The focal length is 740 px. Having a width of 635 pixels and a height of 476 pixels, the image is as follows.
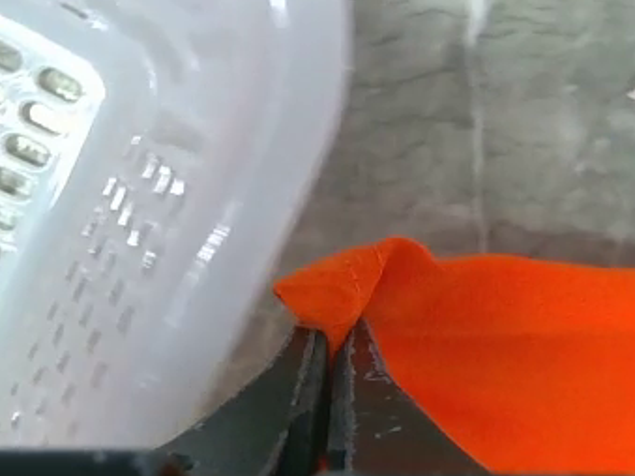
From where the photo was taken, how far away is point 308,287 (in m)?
0.149

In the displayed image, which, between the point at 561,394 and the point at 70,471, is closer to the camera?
the point at 70,471

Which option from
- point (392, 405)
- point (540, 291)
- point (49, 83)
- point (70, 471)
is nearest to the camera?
point (70, 471)

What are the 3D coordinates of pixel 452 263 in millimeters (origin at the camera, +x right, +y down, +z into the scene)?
(40, 7, 214)

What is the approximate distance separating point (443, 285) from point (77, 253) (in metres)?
0.102

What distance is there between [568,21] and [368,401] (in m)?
0.164

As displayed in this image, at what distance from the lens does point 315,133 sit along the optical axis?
0.107 metres

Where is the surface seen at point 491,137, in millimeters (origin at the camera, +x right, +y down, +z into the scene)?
(53, -30, 219)

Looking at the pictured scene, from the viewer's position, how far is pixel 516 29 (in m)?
0.215

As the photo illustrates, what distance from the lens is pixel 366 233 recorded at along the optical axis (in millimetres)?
218

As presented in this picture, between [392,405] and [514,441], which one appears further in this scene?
[514,441]

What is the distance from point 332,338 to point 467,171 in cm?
10.7

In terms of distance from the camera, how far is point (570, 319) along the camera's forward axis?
22.5 centimetres

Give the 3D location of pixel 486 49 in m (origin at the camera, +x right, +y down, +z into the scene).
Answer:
(0.050, -0.056, 0.215)

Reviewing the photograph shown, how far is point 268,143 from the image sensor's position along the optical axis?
0.350ft

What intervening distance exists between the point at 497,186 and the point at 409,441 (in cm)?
15.1

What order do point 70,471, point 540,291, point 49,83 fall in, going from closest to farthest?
point 70,471
point 49,83
point 540,291

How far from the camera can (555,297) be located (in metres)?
0.221

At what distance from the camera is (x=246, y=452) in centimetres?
8.0

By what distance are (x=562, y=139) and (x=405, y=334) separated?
78mm

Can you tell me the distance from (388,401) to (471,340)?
0.434 feet

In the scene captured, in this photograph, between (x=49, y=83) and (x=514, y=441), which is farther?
(x=514, y=441)

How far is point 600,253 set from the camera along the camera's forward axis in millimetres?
231
